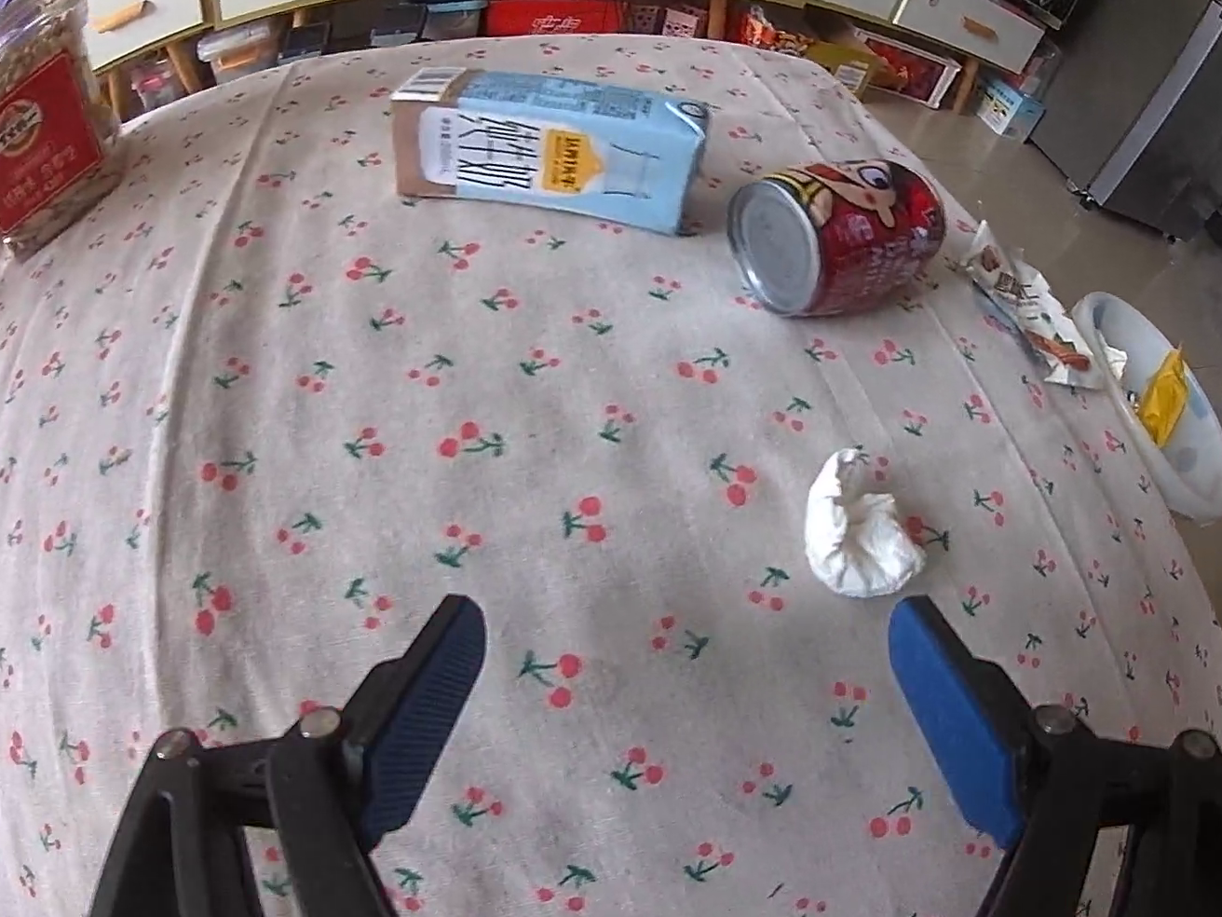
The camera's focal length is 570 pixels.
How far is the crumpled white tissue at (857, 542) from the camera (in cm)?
16.2
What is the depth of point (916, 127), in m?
1.130
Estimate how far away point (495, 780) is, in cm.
11.5
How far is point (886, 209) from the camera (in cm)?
18.9
